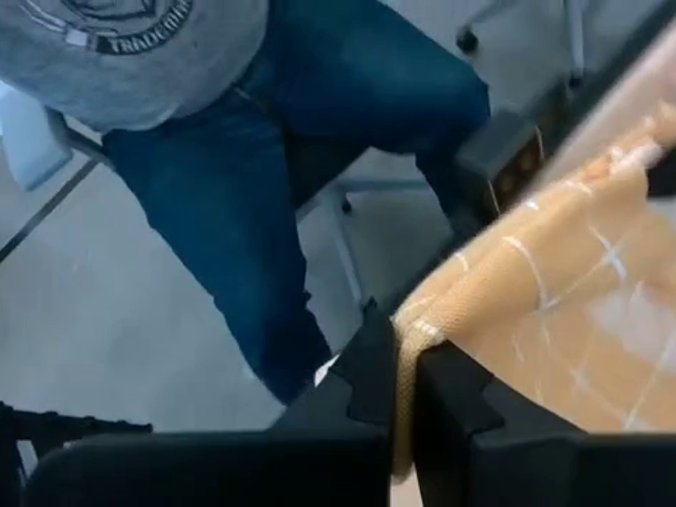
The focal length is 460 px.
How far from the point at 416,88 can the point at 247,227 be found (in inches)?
13.29

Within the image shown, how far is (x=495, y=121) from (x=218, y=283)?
570mm

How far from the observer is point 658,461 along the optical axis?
0.111 feet

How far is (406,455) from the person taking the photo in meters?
0.08

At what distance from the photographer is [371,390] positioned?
0.07 metres

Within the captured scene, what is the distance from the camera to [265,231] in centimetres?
74.9

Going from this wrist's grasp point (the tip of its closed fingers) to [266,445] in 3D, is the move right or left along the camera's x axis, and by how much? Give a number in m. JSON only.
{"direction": "left", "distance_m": 0.019}

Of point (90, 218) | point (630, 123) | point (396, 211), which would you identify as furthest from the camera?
point (90, 218)

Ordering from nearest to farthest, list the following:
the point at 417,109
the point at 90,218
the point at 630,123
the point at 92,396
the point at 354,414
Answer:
the point at 354,414, the point at 630,123, the point at 417,109, the point at 92,396, the point at 90,218

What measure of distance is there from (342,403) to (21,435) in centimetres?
47.3

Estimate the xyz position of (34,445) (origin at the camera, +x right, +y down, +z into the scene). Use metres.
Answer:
(-0.272, 0.173, 0.412)

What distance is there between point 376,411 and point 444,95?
2.204 feet

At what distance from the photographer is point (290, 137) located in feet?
2.68

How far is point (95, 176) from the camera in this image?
6.794 ft

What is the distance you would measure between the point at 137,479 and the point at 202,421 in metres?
1.46

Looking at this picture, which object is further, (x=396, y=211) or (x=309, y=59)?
(x=396, y=211)

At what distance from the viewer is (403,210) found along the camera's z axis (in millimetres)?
1293

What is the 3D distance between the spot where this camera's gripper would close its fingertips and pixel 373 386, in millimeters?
41

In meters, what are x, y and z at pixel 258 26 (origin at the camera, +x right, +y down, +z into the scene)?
(-0.122, -0.349, 0.700)

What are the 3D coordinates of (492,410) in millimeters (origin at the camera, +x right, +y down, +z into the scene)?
(21, 22, 62)

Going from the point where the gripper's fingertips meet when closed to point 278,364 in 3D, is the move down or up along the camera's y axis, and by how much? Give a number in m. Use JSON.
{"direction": "down", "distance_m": 0.172}

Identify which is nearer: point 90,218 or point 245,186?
point 245,186

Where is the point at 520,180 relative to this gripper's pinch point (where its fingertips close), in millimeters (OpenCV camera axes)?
(93, -61, 154)

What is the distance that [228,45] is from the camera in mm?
683

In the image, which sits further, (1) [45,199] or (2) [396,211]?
(1) [45,199]

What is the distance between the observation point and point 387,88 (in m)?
0.68

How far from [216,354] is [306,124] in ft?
2.94
